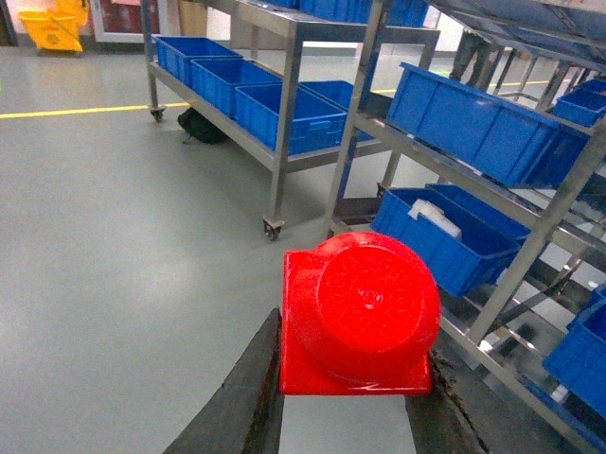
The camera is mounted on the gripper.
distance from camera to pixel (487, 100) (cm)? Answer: 93.9
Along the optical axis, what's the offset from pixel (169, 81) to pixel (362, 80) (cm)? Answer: -105.3
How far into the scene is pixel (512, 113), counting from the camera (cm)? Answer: 89.9
